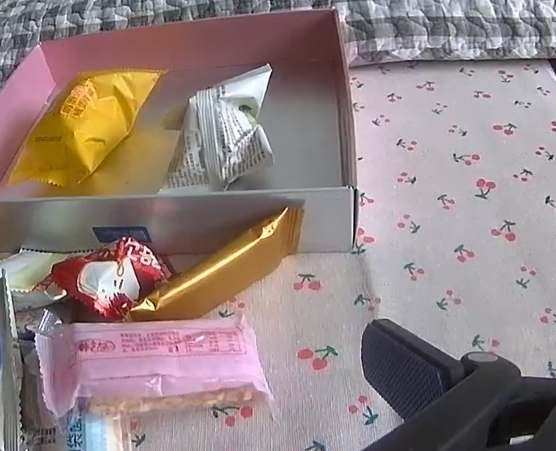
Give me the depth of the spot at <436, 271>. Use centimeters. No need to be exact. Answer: 28
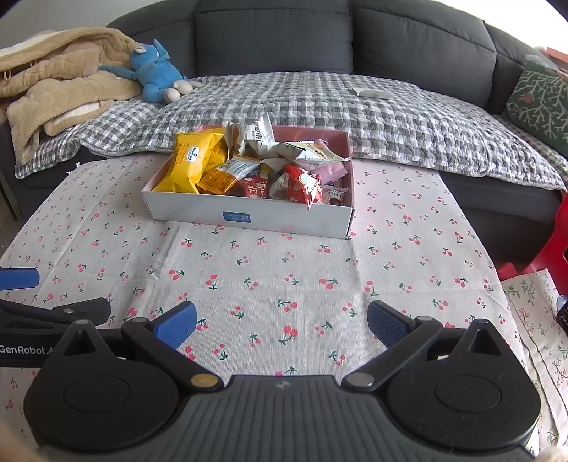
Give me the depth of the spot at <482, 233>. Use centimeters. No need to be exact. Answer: 51
